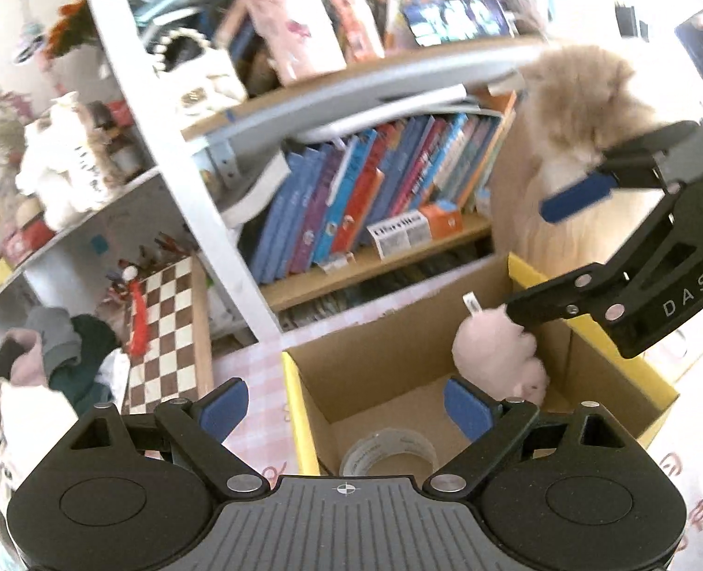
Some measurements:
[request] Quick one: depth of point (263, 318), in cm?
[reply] 50.9 cm, roughly.
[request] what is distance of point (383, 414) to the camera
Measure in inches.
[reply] Its depth is about 13.6 in.
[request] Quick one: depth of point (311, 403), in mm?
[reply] Maybe 306 mm.
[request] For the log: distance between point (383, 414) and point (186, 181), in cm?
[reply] Straight line: 36.5 cm.
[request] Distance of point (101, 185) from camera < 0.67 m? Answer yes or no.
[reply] Yes
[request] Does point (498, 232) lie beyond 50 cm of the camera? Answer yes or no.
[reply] No
